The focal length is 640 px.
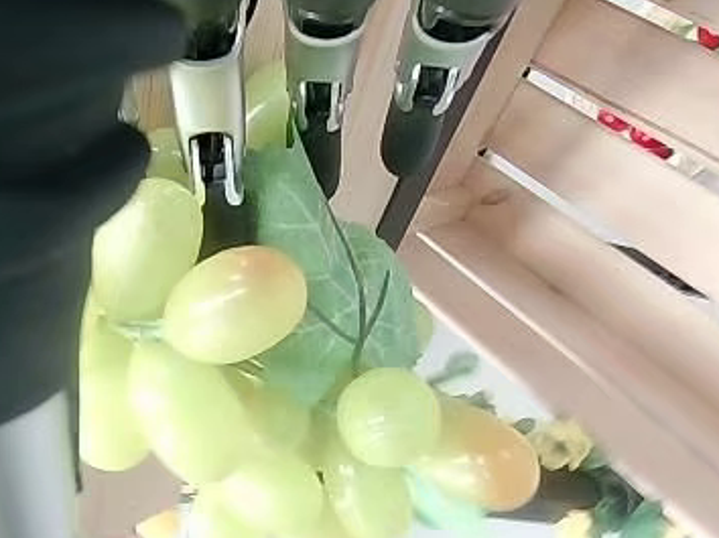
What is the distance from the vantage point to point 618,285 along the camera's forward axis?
506 millimetres

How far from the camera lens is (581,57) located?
52.9 cm

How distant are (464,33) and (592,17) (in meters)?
0.42

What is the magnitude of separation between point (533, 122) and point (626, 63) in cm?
7.2

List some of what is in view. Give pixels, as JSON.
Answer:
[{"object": "green grapes", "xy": [254, 405]}]

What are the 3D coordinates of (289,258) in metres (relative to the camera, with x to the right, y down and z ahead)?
(-0.014, -0.002, 0.134)

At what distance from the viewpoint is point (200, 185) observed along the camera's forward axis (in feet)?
0.47

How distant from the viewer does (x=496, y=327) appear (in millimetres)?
464

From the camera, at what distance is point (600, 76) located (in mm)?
519

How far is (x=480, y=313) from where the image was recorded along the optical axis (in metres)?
0.47

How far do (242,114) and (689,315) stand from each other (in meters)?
0.41

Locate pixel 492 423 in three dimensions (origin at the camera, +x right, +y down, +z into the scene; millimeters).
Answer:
(33, 39, 169)

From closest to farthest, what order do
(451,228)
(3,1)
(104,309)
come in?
(3,1), (104,309), (451,228)

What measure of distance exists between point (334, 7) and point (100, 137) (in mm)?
87

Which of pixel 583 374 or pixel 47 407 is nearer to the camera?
pixel 47 407

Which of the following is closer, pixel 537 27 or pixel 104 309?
pixel 104 309

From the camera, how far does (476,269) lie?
1.711 feet

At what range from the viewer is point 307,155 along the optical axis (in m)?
0.17
